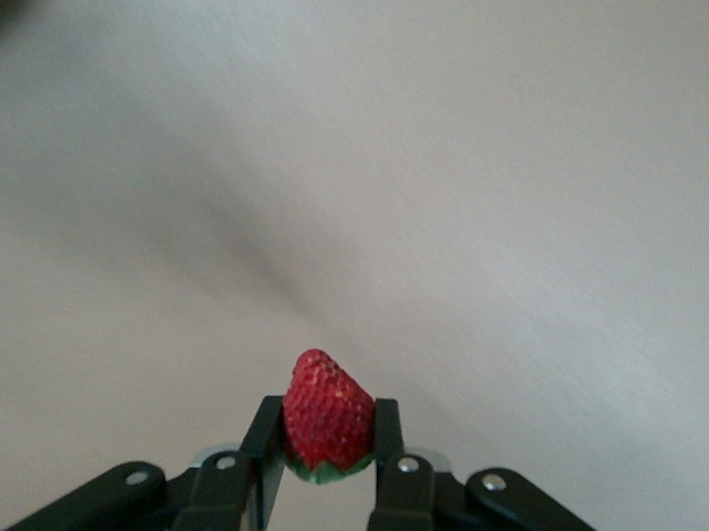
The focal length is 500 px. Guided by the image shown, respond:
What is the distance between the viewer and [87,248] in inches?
9.68

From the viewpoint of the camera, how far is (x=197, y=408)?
258 mm

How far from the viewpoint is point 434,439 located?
10.17 inches

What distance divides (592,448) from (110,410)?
9.98 inches

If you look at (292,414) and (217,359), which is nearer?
(292,414)

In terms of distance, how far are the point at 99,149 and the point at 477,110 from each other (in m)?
0.182

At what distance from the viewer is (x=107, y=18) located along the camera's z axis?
228 millimetres

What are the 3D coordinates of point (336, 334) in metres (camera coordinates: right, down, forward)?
(-0.009, 0.035, 0.249)

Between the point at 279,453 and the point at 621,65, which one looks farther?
the point at 621,65

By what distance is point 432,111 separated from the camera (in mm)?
230

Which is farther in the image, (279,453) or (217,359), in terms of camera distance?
(217,359)

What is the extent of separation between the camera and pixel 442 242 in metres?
0.240

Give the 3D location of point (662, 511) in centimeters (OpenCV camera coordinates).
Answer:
(16.5, 13.1, 26.1)

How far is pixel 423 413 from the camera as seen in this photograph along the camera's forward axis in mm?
256

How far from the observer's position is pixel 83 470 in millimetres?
265

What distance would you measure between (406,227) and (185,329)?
0.123 m

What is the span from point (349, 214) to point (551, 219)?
9.8 centimetres

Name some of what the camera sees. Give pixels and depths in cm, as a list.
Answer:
- red strawberry (325, 401): 14.2 cm
